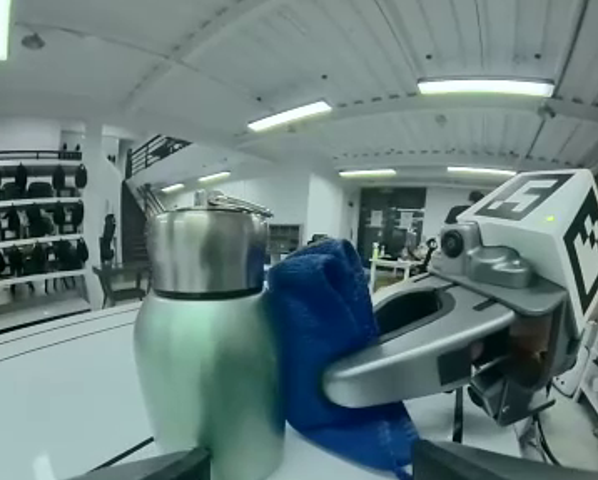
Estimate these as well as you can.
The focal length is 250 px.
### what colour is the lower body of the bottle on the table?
It's a pale metallic green.

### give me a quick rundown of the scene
A metallic bottle and a cloth are close to the camera on a white table, with another gripper carrying a marker-covered box on the right. Behind them is a large indoor room with ceiling strip lights, shelves of dark items on the left and a staircase.

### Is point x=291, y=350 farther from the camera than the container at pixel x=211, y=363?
yep

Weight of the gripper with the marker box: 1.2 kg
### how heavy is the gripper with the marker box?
1.2 kg

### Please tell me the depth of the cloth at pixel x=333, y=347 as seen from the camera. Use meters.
0.119 m

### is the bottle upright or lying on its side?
The bottle is standing upright.

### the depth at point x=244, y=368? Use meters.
0.097 m

